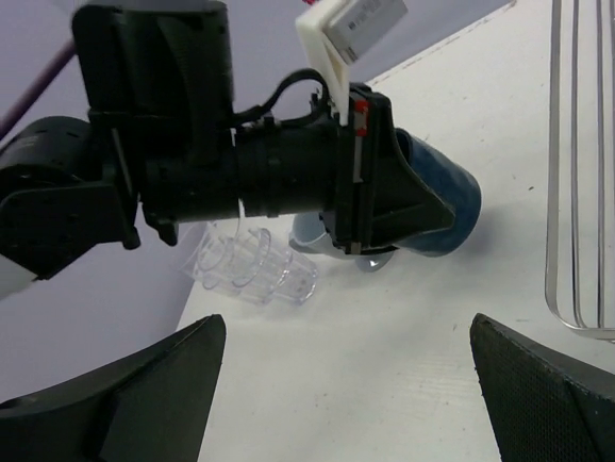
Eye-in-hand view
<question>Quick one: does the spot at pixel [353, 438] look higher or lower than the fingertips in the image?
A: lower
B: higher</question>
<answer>A: lower</answer>
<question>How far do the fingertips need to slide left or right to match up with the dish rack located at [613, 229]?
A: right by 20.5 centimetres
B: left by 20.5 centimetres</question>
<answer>A: right by 20.5 centimetres</answer>
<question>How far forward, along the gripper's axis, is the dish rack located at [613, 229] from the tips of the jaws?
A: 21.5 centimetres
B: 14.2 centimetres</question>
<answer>B: 14.2 centimetres</answer>
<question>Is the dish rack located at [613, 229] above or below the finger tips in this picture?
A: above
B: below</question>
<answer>A: above</answer>
